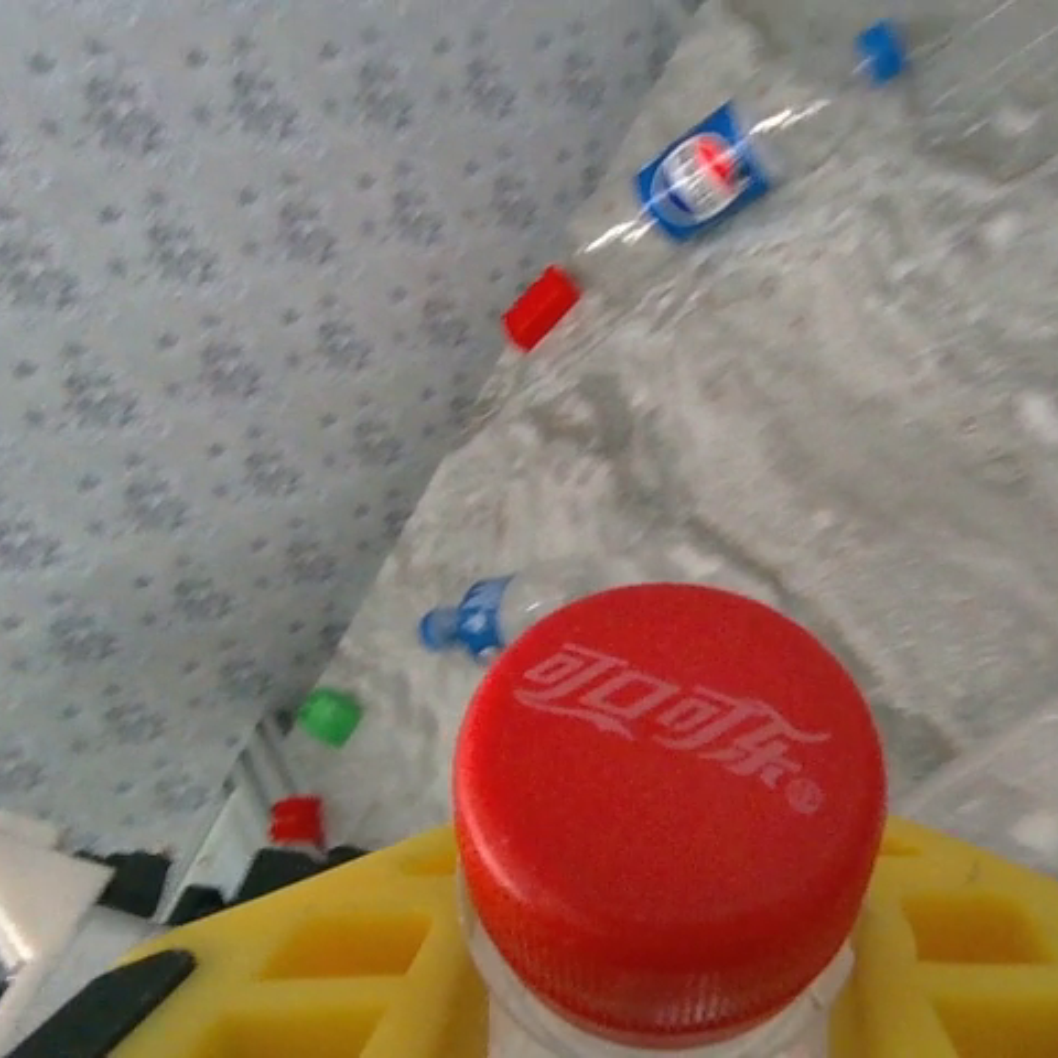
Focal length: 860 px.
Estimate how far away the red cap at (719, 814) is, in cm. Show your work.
Real span ≈ 2.9 cm
Edges: (457, 814), (884, 814)
Span in the image = 884 - 457 = 427 px
Distance = focal length · real span / span in the image = 860 · 2.9 / 427 = 5.8 cm
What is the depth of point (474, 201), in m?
0.696
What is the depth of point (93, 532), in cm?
61.8
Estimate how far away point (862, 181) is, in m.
0.508
